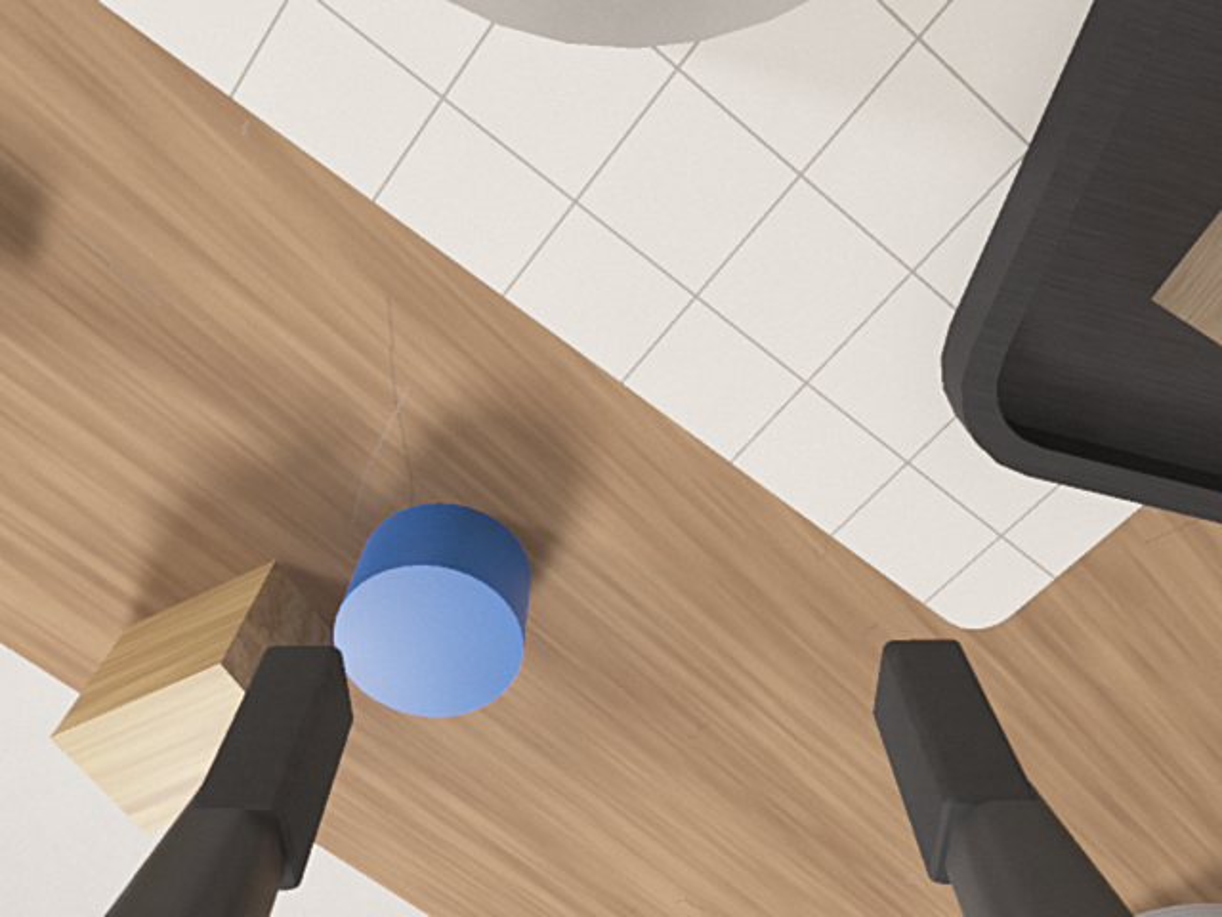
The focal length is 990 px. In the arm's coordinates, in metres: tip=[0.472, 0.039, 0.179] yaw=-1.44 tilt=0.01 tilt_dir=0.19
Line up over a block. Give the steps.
Block: at (180, 692)
Spot straight below the gripper: (609, 343)
Error right in the image ≈ -0.090 m
Error up in the image ≈ -0.062 m
Image right, in the arm's axes = (cos(yaw), sin(yaw)) = (cos(-1.44), sin(-1.44)) = (0.130, -0.991)
Image up, in the arm's axes = (-sin(yaw), cos(yaw)) = (0.991, 0.130)
Move = error right × image right + error up × image up = -0.090 × (0.130, -0.991) + (-0.062) × (0.991, 0.130) = (-0.073, 0.081) m
New position = tip + move = (0.472, 0.039) + (-0.073, 0.081) = (0.399, 0.120) m
Length of the move = √((-0.073)² + 0.081²) = 0.109 m
Lined up before the move (within 0.02 m)? 0.109 ≥ 0.02, so no
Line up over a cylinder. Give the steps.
Cylinder: at (436, 610)
Spot straight below the gripper: (609, 343)
Error right in the image ≈ -0.037 m
Error up in the image ≈ -0.051 m
Image right, in the arm's axes = (cos(yaw), sin(yaw)) = (cos(-1.44), sin(-1.44)) = (0.130, -0.991)
Image up, in the arm's axes = (-sin(yaw), cos(yaw)) = (0.991, 0.130)
Move = error right × image right + error up × image up = -0.037 × (0.130, -0.991) + (-0.051) × (0.991, 0.130) = (-0.055, 0.030) m
New position = tip + move = (0.472, 0.039) + (-0.055, 0.030) = (0.417, 0.069) m
Length of the move = √((-0.055)² + 0.030²) = 0.063 m
Lined up before the move (within 0.02 m)? 0.063 ≥ 0.02, so no
